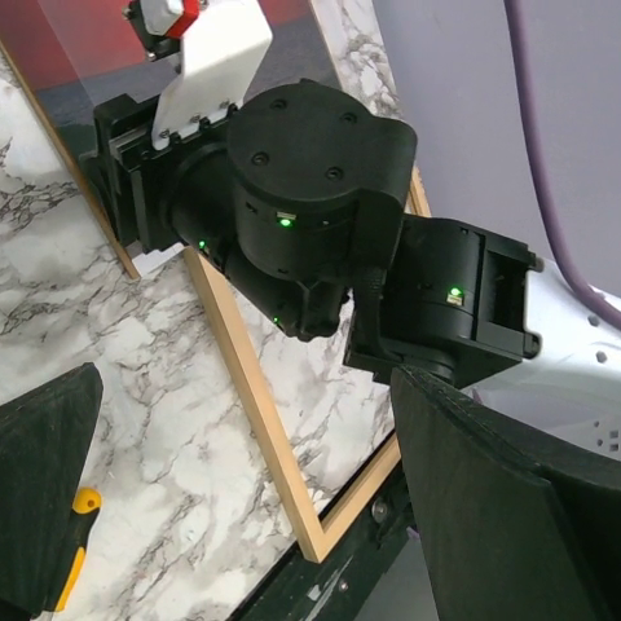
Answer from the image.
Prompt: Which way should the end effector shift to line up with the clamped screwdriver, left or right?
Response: left

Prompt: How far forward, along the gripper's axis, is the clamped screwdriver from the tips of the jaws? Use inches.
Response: 1.6 inches

